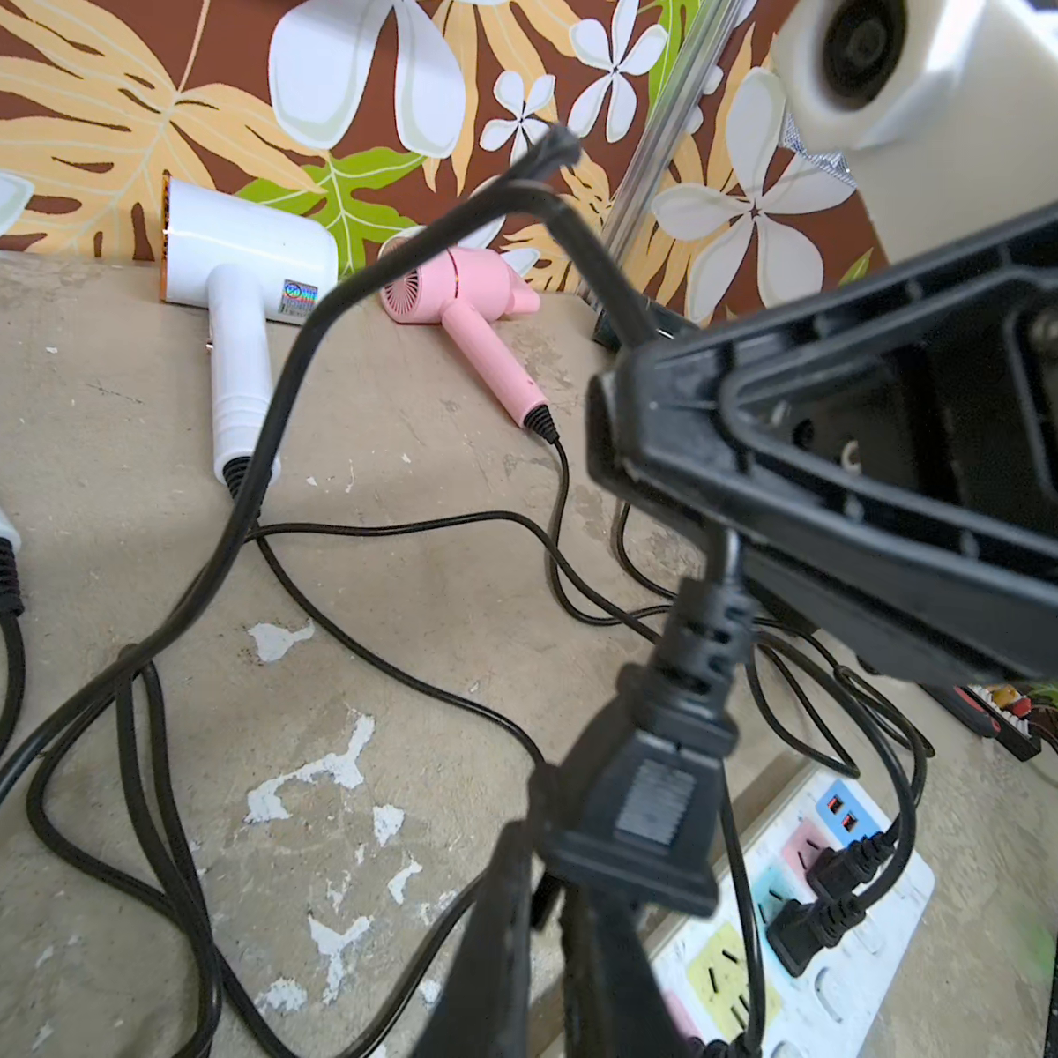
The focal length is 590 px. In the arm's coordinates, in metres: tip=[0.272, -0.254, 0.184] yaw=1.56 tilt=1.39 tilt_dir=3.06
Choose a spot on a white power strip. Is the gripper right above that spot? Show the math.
White power strip: at (821, 1008)
Where the gripper would land: (554, 855)
Error right in the image: about 0.184 m
Error up in the image: about 0.034 m, after correcting for the viewing angle (in raw pixels, the point is below the landing spot)
Image right, in the arm's axes = (cos(yaw), sin(yaw)) = (cos(1.56), sin(1.56)) = (0.011, 1.000)
Image up, in the arm's axes = (-sin(yaw), cos(yaw)) = (-1.000, 0.011)
Move = error right * image right + error up * image up = 0.184 * (0.011, 1.000) + 0.034 * (-1.000, 0.011) = (-0.032, 0.184) m
Target = tip + move = (0.272, -0.254) + (-0.032, 0.184) = (0.240, -0.070) m
Distance to move = sqrt((-0.032)^2 + 0.184^2) = 0.187 m
Lined up (within 0.02 m)? 0.187 >= 0.02, so no
